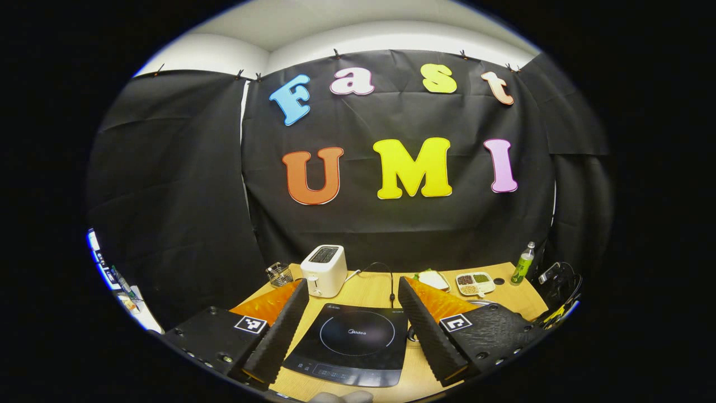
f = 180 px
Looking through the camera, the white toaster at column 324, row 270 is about 54 cm away.
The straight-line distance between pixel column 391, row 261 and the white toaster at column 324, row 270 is 39 cm.
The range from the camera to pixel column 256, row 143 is 82 cm.
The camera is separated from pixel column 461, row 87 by 60 cm.
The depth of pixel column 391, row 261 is 81 cm.
